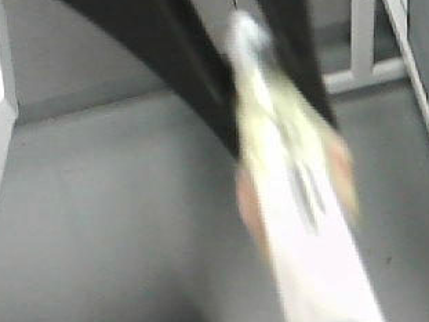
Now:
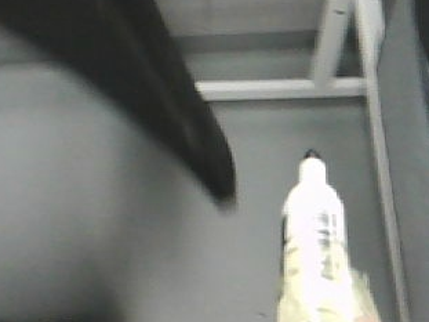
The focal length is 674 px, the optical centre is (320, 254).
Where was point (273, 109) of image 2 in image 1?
hidden
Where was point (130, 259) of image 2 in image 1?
[210, 275]
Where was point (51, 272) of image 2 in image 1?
[140, 300]
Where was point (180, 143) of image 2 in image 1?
moved
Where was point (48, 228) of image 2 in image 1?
[131, 259]
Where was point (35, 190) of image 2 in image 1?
[112, 225]
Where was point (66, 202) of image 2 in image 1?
[143, 232]
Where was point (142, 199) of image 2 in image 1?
[212, 217]
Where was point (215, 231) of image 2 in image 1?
hidden
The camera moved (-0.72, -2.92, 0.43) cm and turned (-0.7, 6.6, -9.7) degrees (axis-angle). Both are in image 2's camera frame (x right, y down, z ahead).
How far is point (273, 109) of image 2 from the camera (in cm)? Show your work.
Match in image 1: hidden, so can't triangulate
Depth by eye ≈ 123.1 cm
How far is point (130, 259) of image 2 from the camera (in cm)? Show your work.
Match in image 1: (210, 275)
Lens distortion: small
Without the rotation = (210, 275) rotated by (0.7, -6.6, 9.7) degrees = (127, 241)
Parallax in y = 241 - 259 = -18 px
Pixels from centre = 241 - 254 = -13 px
Depth = (focal length · move down - pixels from centre · move ahead) / parallax = (674 · (-2.92) - (-13) · 0.43) / (-18) = (-1968.08 - (-5.59)) / (-18) = -1962.49 / (-18) = 109.0 cm
